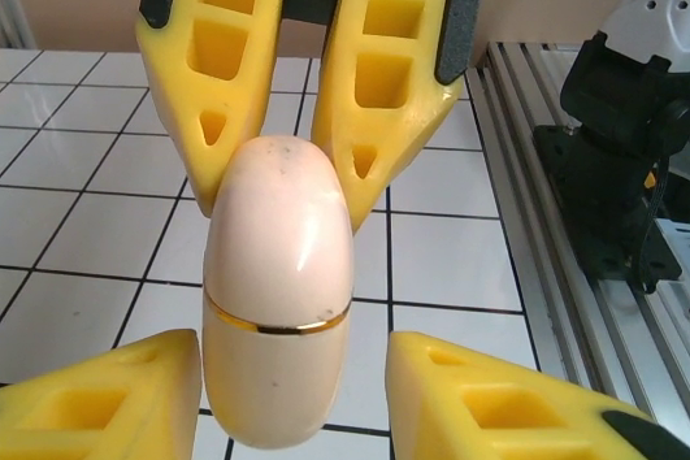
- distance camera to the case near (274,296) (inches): 2.7
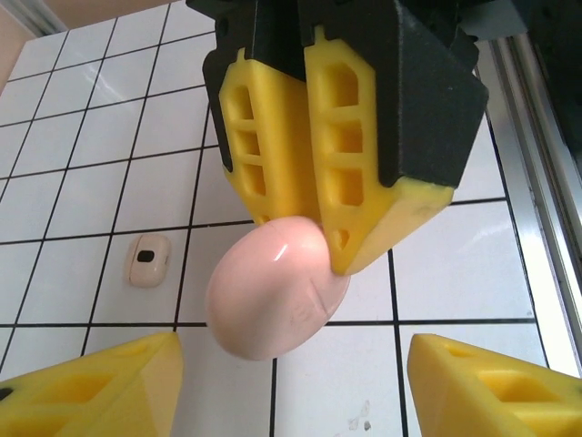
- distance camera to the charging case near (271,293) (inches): 3.7
